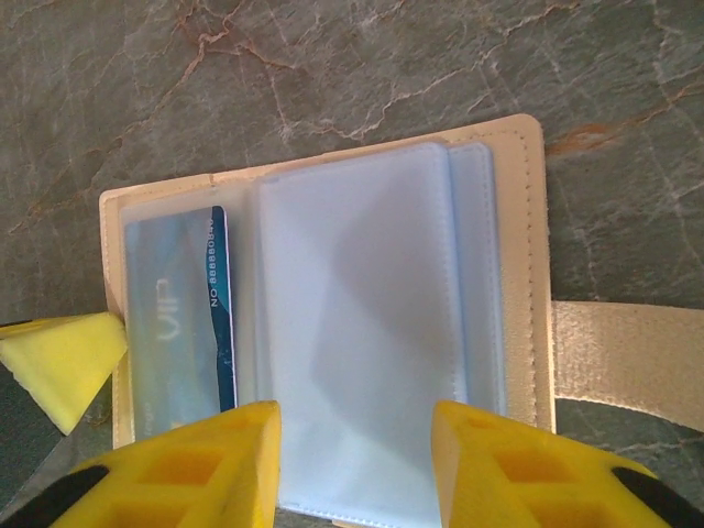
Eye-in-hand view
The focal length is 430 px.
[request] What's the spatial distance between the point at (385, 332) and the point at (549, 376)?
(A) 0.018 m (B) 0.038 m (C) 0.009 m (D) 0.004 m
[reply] (B) 0.038 m
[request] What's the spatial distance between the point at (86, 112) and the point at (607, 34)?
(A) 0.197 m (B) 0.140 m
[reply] (A) 0.197 m
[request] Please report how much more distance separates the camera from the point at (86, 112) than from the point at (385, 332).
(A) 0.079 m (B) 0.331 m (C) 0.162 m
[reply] (A) 0.079 m
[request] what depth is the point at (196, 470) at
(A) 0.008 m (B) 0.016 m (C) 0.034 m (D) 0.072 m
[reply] (D) 0.072 m
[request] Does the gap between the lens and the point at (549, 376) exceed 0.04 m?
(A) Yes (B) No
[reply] (A) Yes
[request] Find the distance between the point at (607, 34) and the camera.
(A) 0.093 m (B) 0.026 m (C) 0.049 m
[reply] (A) 0.093 m
